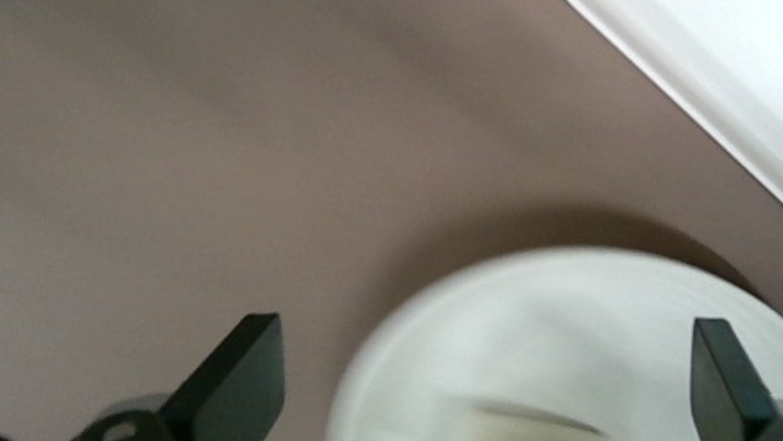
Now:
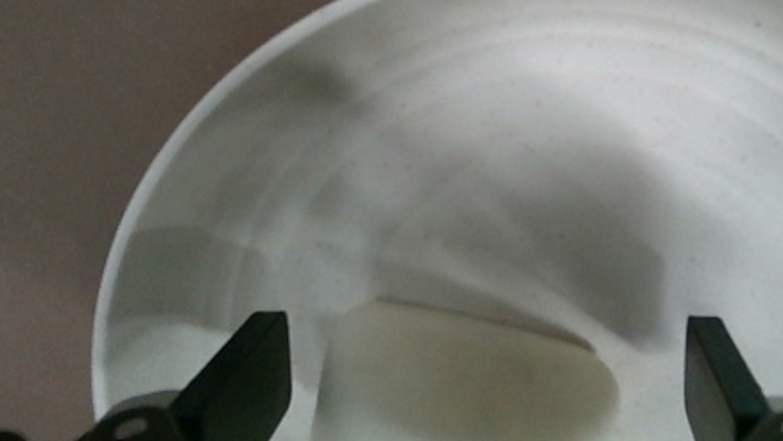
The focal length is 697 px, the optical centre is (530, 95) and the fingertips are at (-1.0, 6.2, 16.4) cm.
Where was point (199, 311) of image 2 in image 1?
[386, 426]
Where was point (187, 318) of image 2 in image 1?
[383, 428]
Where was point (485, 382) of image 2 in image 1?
out of view
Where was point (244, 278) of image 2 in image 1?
[406, 407]
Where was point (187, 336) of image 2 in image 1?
[383, 438]
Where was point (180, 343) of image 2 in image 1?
out of view
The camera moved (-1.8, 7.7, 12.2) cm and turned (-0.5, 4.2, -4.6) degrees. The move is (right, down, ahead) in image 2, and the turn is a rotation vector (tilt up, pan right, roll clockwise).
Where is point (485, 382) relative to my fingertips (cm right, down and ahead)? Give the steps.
Same point in image 1: out of view, so can't triangulate
Estimated depth ≈ 16.3 cm
Right of the camera = (x - centre x) × depth / focal length = (485 - 530) × 16.3 / 697 = -1.1 cm
Down from the camera = (y - centre y) × depth / focal length = (382 - 95) × 16.3 / 697 = 6.7 cm
Offset = (right, down, depth) - fingertips = (-1.1, 6.7, 16.3) - (-1.0, 6.2, 16.4) = (-0.1, 0.5, -0.1) cm
Between the fingers? yes
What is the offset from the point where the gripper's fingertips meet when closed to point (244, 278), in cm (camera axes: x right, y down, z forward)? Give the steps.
Same point in image 1: (406, 407)
Lens distortion: small
With the camera's turn undone = (406, 407) rotated by (0.5, -4.2, 4.6) degrees = (328, 392)
Parallax in y = 392 - 278 = 114 px
Pixels from centre = 392 - 95 = 297 px
Depth = (focal length × move down - pixels from centre × move ahead) / parallax = (697 × 7.7 - 297 × 12.2) / 114 = (5366.9 - 3623.4) / 114 = 1743.5 / 114 = 15.3 cm
Right of the camera = (x - centre x) × depth / focal length = (244 - 530) × 15.3 / 697 = -6.3 cm
Down from the camera = (y - centre y) × depth / focal length = (278 - 95) × 15.3 / 697 = 4.0 cm
Offset = (right, down, depth) - fingertips = (-6.3, 4.0, 15.3) - (-1.0, 6.2, 16.4) = (-5.3, -2.2, -1.1) cm
Between the fingers? no
